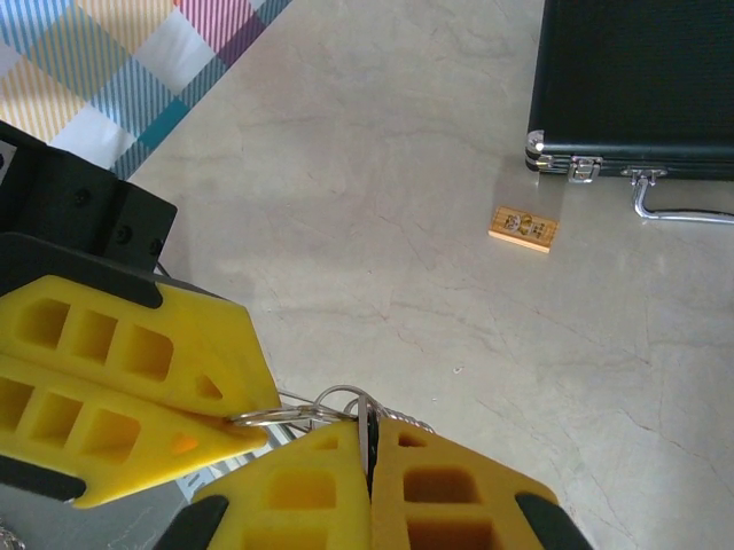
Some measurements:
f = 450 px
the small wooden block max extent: 5.9 cm
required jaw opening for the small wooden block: 3.2 cm
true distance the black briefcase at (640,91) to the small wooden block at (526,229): 14.8 cm
